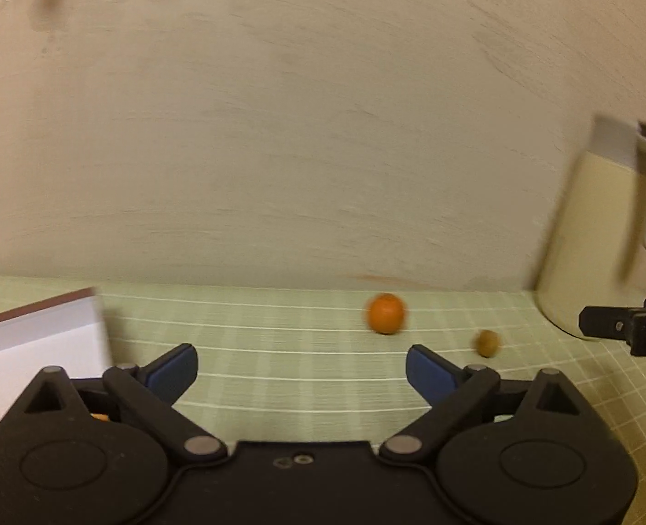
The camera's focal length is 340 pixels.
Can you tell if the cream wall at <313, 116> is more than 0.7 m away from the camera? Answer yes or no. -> no
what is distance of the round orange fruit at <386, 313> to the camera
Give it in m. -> 0.331
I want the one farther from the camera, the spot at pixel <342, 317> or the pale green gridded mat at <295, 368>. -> spot at pixel <342, 317>
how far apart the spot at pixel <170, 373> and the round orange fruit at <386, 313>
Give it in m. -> 0.249
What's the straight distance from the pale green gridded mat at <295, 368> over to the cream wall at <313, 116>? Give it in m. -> 0.255
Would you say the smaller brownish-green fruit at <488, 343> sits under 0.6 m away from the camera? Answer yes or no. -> yes
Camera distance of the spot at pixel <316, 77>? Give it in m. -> 0.322
